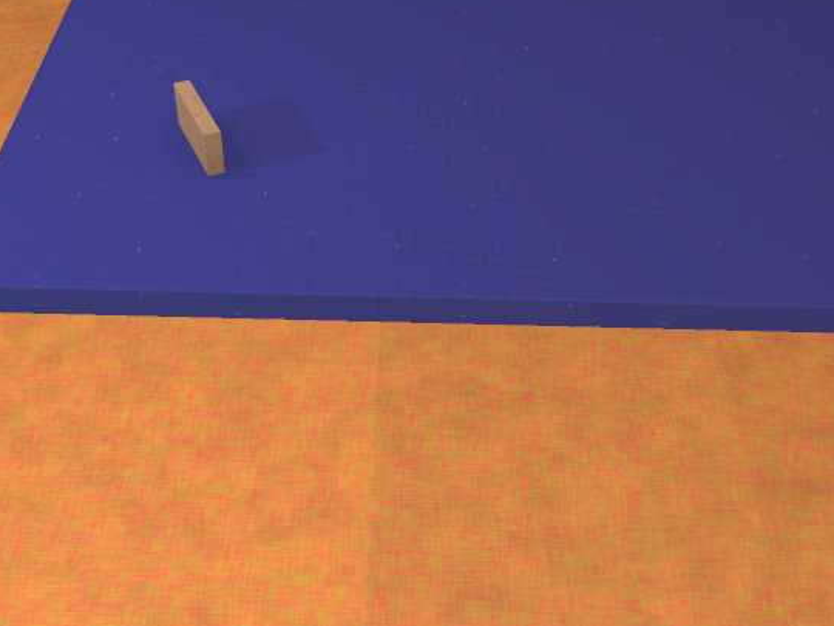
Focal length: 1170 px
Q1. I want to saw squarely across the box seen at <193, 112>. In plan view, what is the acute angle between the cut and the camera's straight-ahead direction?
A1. About 65°

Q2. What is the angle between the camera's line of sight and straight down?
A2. About 47°

